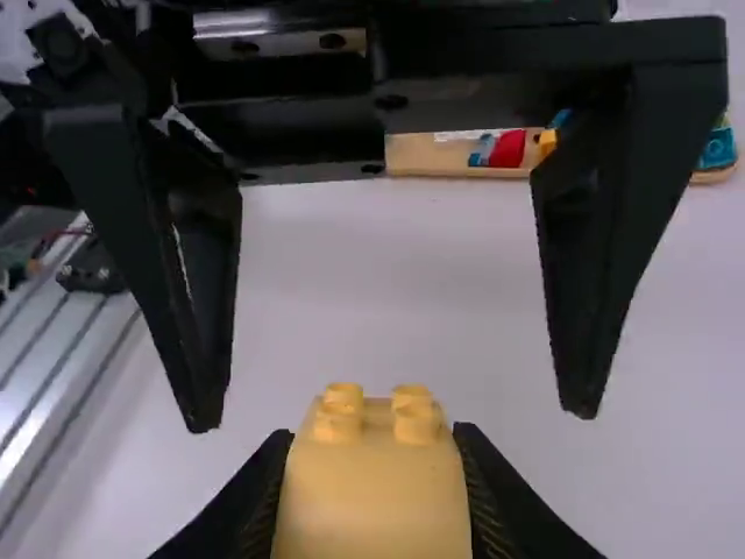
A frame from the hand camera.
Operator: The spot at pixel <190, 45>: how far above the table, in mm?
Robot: 271
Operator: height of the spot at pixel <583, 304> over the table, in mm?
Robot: 217
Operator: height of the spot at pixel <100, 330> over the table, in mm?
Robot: 26
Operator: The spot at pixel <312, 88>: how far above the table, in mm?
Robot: 257
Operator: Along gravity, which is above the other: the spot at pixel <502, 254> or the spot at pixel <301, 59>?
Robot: spot at pixel <301, 59>
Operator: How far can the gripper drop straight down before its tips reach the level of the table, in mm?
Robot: 214
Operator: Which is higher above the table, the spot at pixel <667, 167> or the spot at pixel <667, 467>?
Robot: spot at pixel <667, 167>
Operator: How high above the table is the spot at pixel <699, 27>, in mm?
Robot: 263
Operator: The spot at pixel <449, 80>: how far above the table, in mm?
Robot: 261
